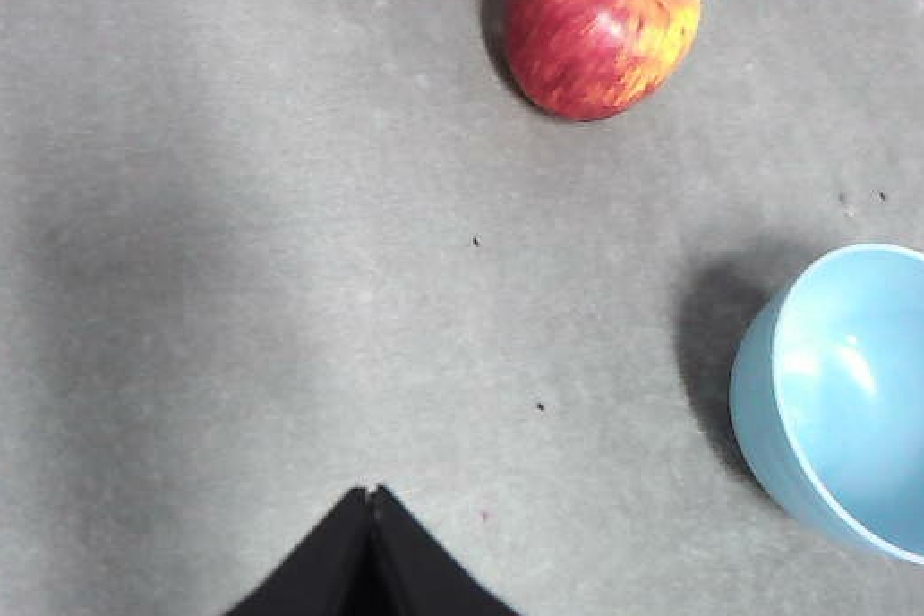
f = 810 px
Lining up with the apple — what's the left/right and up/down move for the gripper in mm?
87mm to the right, then 84mm up.
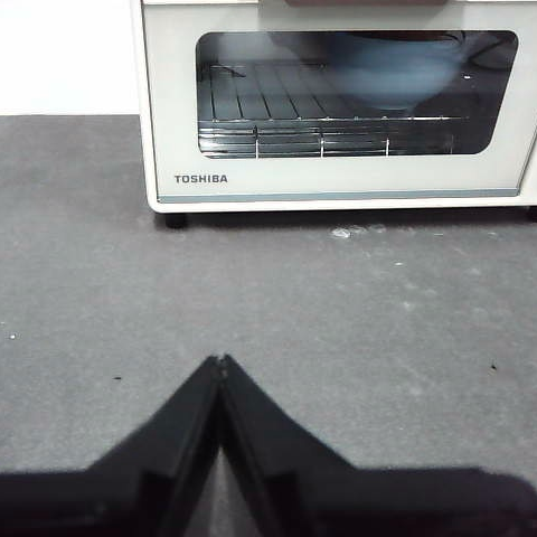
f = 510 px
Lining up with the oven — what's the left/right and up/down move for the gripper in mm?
21mm to the right, then 31mm up.
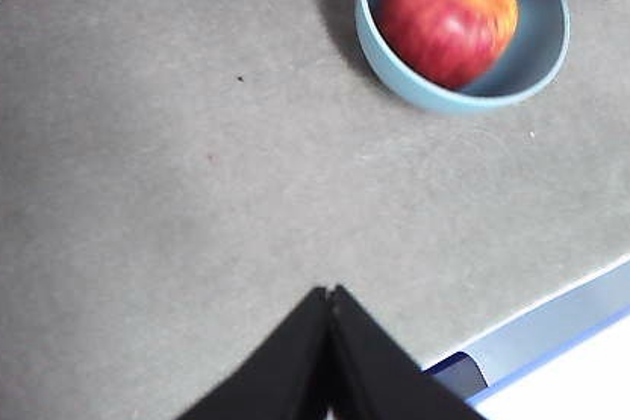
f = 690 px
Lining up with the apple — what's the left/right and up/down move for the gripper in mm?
60mm to the right, then 21mm up.
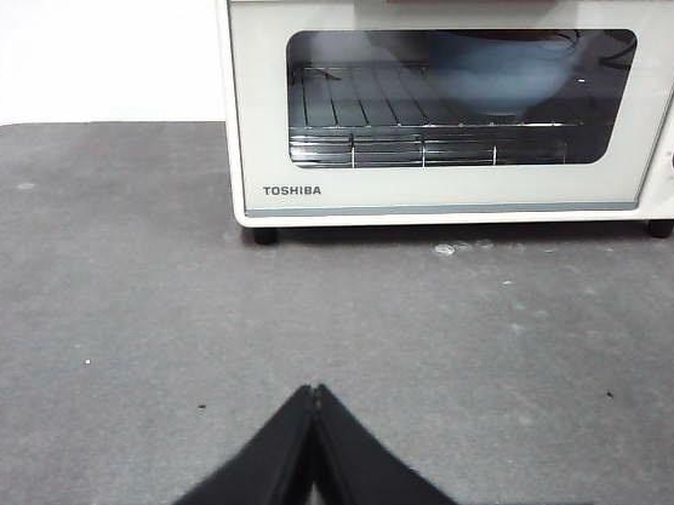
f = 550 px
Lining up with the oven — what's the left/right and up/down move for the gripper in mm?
128mm to the right, then 60mm up.
